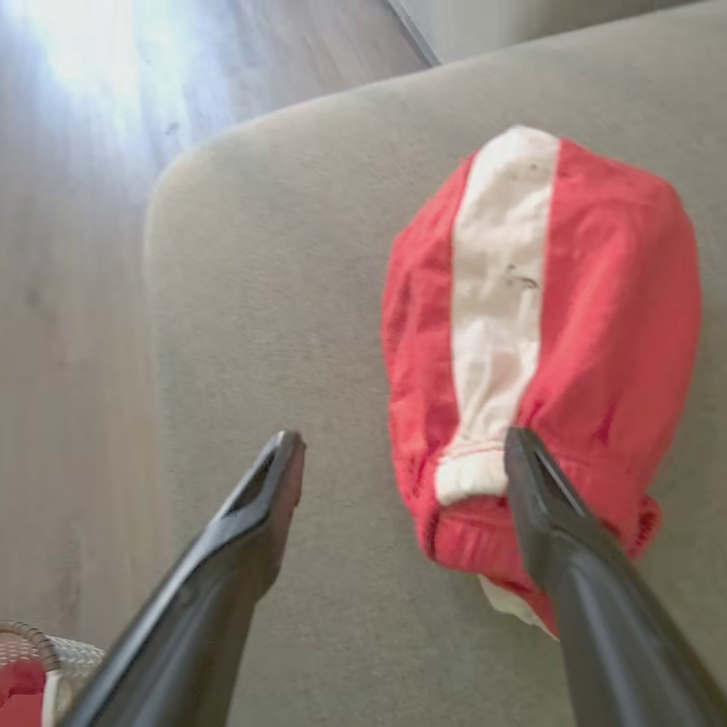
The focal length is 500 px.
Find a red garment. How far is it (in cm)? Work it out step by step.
Pixel: (540, 306)
Edge pixels: (383, 346), (680, 410)
Size in the image = sqrt((680 - 383)^2 + (410 - 346)^2) = 304 px
True size: about 11.5 cm
Distance from the camera = focal length * true size / size in the image = 500 * 11.5 / 304 = 18.9 cm
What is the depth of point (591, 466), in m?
0.155
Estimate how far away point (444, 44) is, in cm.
69.6
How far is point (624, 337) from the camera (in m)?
0.172
